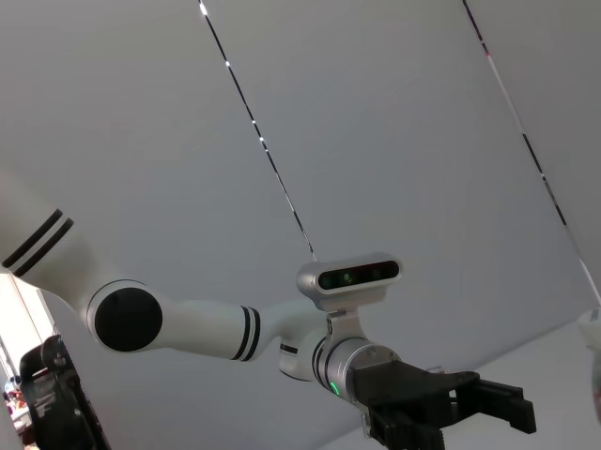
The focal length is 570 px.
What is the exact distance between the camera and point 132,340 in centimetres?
50.7

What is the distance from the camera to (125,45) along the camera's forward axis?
35.22 inches

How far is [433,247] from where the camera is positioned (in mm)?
955

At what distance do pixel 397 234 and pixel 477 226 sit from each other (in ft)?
0.444

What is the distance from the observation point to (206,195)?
2.991ft

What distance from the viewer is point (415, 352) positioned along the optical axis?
0.949 meters

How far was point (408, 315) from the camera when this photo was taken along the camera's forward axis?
0.951 m

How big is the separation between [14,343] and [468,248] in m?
4.074

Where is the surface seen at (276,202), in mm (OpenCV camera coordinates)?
(-50, -40, 926)

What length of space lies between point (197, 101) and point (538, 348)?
664mm

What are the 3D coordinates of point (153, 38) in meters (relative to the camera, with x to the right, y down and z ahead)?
(-0.240, -0.295, 0.899)

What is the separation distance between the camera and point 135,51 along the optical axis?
89.7 centimetres

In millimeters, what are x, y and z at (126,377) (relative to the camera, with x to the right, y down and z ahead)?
(-280, 235, 890)

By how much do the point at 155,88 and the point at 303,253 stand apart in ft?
1.156

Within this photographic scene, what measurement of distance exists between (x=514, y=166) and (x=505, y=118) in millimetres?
81

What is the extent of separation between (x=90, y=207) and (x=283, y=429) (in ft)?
1.525

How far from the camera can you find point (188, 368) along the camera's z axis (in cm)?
90.2

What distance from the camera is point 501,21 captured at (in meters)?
0.886
